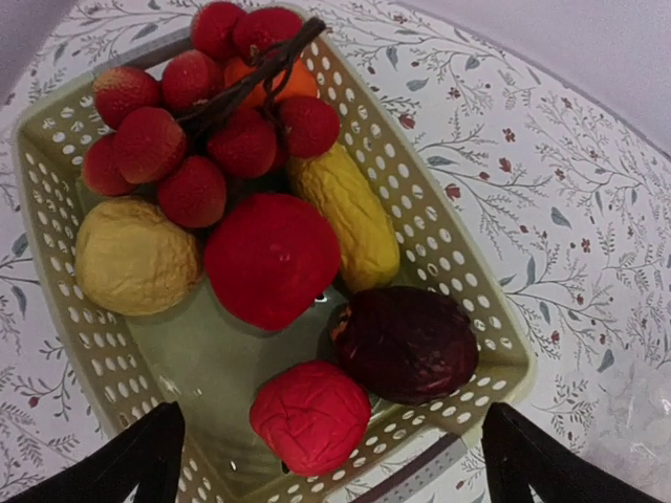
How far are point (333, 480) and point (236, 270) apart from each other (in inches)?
5.18

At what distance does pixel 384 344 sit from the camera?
181mm

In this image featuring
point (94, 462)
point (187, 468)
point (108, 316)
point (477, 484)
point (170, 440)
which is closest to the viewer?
point (94, 462)

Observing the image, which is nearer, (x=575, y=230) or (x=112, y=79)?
(x=112, y=79)

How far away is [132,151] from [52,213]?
8.3 centimetres

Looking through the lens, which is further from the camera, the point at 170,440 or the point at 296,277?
the point at 296,277

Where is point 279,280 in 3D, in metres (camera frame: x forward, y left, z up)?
(0.174, 0.026, -0.017)

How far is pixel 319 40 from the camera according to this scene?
20.8 cm

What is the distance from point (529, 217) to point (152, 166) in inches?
12.23

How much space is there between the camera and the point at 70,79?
0.247 meters

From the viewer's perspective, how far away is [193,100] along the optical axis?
6.53 inches

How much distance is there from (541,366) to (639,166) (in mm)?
361

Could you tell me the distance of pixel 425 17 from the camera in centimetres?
34.8

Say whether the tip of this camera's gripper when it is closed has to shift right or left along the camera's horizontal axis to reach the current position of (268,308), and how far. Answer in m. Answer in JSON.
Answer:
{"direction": "left", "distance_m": 0.032}

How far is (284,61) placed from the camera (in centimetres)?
13.1

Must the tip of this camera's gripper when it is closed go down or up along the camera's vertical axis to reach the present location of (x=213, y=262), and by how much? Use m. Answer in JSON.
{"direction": "up", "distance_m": 0.043}

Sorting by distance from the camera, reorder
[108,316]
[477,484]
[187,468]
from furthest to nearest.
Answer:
[477,484] > [108,316] > [187,468]

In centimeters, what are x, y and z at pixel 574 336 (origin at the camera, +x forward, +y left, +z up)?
(28.1, -23.2, -8.6)

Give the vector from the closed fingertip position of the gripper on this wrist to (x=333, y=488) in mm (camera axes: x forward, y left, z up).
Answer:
(73, -1, -82)

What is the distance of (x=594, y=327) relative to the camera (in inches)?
11.41

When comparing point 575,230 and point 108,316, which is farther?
point 575,230

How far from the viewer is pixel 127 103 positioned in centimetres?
15.2

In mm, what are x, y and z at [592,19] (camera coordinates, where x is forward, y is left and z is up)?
(293, -319, 278)

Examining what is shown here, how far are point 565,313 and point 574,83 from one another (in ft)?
1.079

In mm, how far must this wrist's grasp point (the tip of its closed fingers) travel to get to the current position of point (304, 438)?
82

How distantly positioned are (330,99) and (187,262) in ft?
0.459

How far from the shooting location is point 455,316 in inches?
7.44
